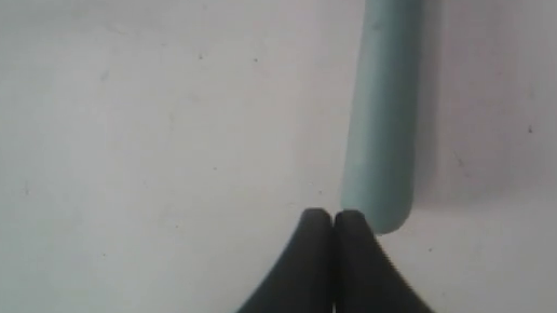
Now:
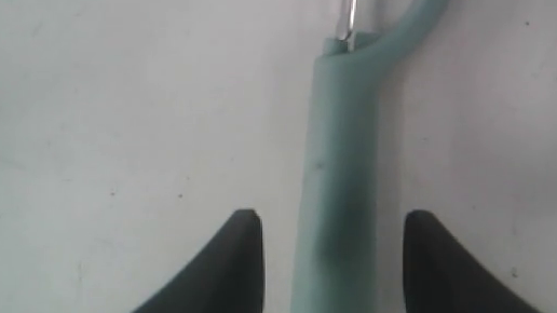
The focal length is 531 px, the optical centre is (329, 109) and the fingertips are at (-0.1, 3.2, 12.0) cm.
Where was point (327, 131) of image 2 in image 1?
out of view
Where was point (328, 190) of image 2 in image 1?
[383, 46]
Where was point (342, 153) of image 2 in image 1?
[396, 16]
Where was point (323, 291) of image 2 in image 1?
[379, 119]
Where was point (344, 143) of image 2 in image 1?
[398, 7]
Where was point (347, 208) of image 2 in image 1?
[399, 59]
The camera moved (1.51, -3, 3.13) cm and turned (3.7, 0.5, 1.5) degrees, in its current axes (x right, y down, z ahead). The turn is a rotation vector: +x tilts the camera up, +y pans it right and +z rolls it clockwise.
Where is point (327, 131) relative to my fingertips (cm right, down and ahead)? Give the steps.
Same point in image 1: out of view, so can't triangulate
Depth by eye ≈ 13.6 cm
Right of the camera = (x − centre x) × depth ÷ focal length = (327 − 329) × 13.6 ÷ 531 = -0.1 cm
Down from the camera = (y − centre y) × depth ÷ focal length = (131 − 109) × 13.6 ÷ 531 = 0.6 cm
From the fingertips = (right, down, depth) − fingertips = (-0.1, 0.6, 13.6) − (-0.1, 3.2, 12.0) = (0.0, -2.6, 1.6) cm
Between the fingers? no
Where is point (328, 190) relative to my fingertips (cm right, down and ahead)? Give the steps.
Same point in image 1: (383, 46)
Lens distortion: small
With the camera's turn undone = (383, 46) rotated by (-3.7, -0.5, -1.5) degrees = (377, 79)
Parallax in y = 79 − 190 = -111 px
Pixels from centre = 79 − 109 = -30 px
Depth = (focal length × move down − pixels from centre × move ahead) ÷ parallax = (531 × (-3) − (-30) × 3.13) ÷ (-111) = (-1593 − (-93.9)) ÷ (-111) = -1499.1 ÷ (-111) = 13.5 cm
Right of the camera = (x − centre x) × depth ÷ focal length = (328 − 329) × 13.5 ÷ 531 = 0.0 cm
Down from the camera = (y − centre y) × depth ÷ focal length = (190 − 109) × 13.5 ÷ 531 = 2.1 cm
From the fingertips = (right, down, depth) − fingertips = (0.0, 2.1, 13.5) − (-0.1, 3.2, 12.0) = (0.1, -1.1, 1.5) cm
Between the fingers? no
